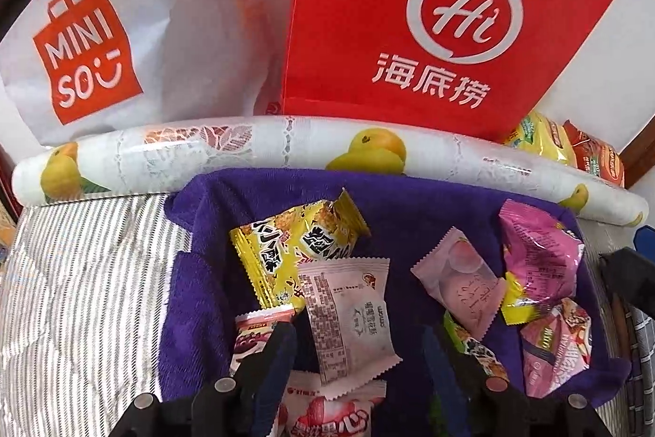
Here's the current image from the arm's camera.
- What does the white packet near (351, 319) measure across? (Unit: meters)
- 0.043m wide.
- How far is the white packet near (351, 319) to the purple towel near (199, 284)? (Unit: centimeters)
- Around 8.4cm.
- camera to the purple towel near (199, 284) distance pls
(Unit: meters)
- 0.136m from the camera.
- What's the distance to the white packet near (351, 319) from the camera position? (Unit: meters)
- Roughly 0.154m.
